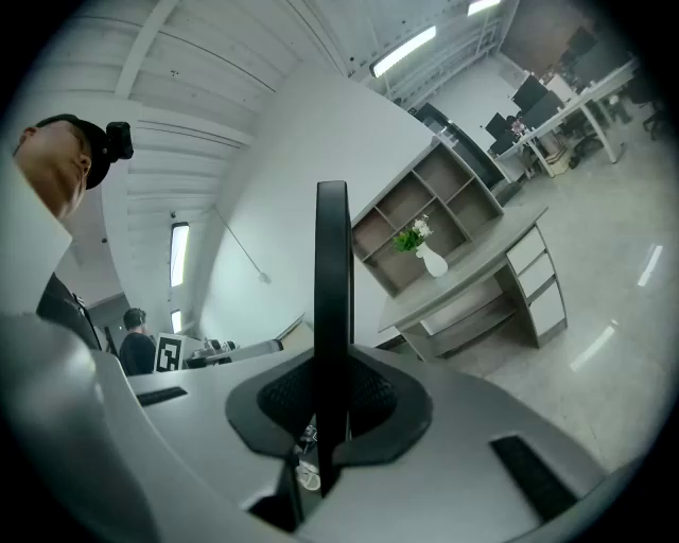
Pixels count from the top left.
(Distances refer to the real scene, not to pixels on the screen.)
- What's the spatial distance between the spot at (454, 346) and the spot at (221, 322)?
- Roughly 345.2 centimetres
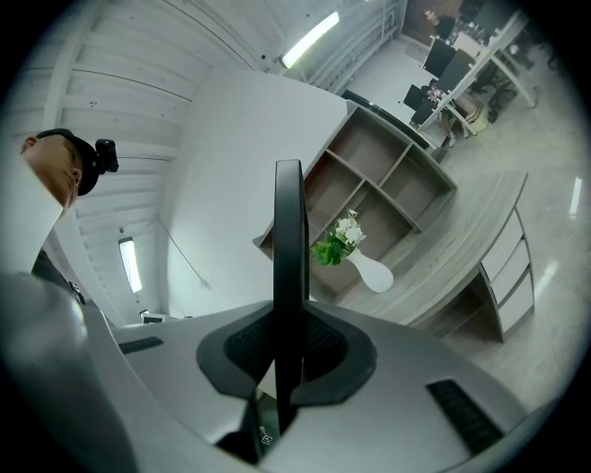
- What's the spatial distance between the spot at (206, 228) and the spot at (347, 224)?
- Roughly 118.8 centimetres
